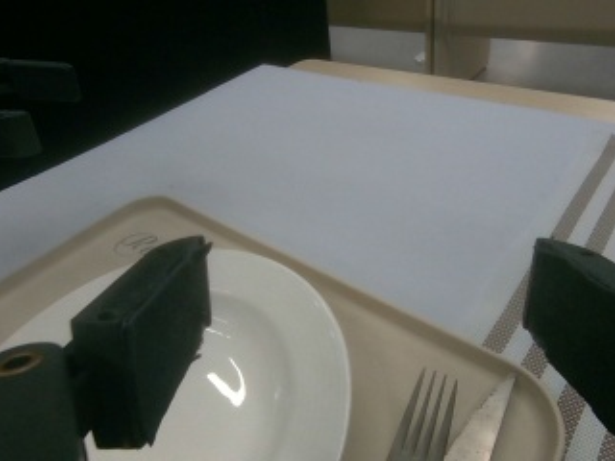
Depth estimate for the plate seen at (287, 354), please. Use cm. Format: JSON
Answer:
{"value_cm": 24.2}
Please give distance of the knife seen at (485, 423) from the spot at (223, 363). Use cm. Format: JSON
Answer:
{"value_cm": 15.0}
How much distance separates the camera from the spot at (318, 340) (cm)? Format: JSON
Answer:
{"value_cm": 23.1}
